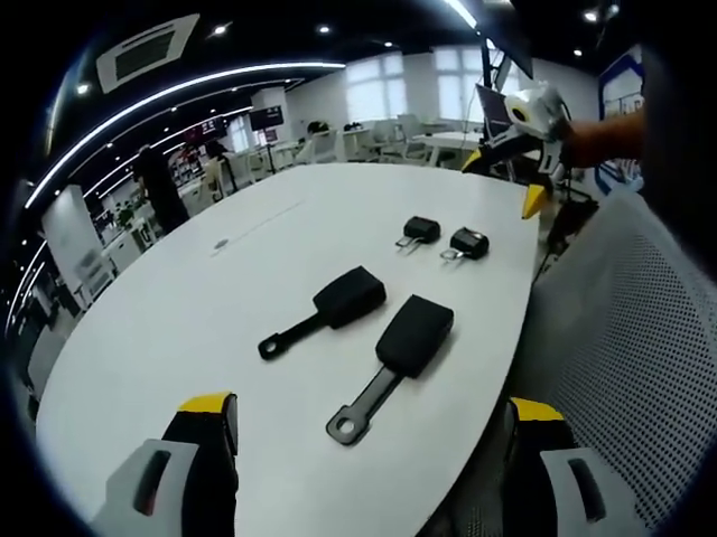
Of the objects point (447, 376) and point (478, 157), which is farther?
point (478, 157)

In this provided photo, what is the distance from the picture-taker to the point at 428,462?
14.6 centimetres

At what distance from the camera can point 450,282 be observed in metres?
0.298

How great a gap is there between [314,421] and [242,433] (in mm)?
77

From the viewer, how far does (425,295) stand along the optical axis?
285 mm

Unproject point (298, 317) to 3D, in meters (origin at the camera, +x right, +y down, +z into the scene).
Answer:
(-0.086, 0.040, 0.282)

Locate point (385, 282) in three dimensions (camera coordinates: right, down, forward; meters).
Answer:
(0.022, -0.003, 0.313)

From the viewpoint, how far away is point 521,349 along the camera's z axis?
0.751 feet

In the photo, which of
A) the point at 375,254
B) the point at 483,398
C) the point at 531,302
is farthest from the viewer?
the point at 375,254

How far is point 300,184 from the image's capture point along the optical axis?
29.23 inches

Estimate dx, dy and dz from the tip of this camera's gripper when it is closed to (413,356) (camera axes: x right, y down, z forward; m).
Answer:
(0.036, 0.004, 0.084)

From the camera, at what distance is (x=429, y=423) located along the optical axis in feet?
0.566

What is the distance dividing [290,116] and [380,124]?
9.996 ft

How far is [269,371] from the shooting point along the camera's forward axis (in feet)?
0.745

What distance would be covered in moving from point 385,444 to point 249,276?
0.323m

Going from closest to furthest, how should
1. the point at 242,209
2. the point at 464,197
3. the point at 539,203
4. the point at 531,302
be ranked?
the point at 539,203, the point at 531,302, the point at 464,197, the point at 242,209

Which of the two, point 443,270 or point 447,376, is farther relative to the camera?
point 443,270

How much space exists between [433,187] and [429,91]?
4222mm

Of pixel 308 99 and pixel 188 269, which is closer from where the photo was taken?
pixel 188 269

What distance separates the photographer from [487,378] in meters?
0.193

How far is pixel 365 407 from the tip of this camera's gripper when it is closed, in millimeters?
85

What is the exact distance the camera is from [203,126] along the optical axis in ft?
11.324

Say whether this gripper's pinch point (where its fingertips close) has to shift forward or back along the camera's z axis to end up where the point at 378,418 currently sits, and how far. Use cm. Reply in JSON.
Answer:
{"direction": "forward", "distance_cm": 6.7}

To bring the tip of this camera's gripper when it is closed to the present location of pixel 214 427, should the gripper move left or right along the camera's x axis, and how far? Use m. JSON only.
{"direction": "left", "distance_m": 0.061}

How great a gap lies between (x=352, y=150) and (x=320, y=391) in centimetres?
412.5

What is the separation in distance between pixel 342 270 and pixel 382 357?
0.551 ft

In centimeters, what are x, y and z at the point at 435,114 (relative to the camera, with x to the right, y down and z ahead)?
(119.3, -306.3, 337.2)
